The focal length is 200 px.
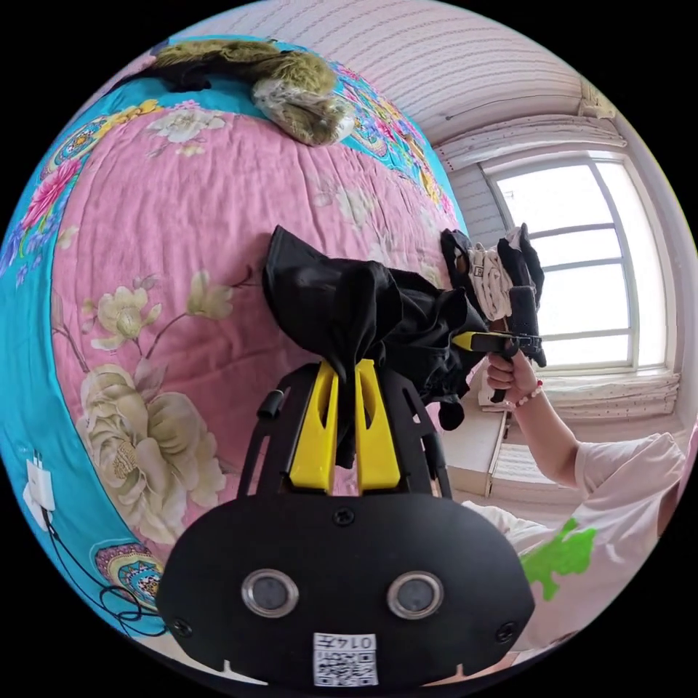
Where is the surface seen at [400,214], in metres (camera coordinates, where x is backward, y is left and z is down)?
(-0.446, -0.129, -0.367)

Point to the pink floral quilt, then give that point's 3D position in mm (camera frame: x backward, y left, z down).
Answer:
(182, 239), at (-142, 168, -116)

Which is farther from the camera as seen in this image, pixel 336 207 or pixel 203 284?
pixel 336 207

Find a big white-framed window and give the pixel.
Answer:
(582, 261)

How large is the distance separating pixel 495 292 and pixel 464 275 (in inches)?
5.21

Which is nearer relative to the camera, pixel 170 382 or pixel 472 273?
pixel 170 382

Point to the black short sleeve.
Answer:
[363,305]

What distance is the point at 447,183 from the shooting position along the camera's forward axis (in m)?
0.959

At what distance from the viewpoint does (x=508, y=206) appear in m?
1.146

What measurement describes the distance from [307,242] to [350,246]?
3.45 inches

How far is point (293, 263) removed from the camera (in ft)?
0.744

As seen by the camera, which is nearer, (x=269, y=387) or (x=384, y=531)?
(x=384, y=531)

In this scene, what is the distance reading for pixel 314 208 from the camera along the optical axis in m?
0.260

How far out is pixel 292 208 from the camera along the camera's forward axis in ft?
0.765

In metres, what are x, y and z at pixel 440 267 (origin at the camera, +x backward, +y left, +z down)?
(-0.614, -0.305, -0.296)

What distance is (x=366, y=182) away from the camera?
1.184 ft

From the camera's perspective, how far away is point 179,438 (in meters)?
0.140

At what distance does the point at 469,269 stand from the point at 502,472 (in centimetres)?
127.1

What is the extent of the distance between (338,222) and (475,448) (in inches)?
63.25

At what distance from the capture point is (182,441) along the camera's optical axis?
142 millimetres
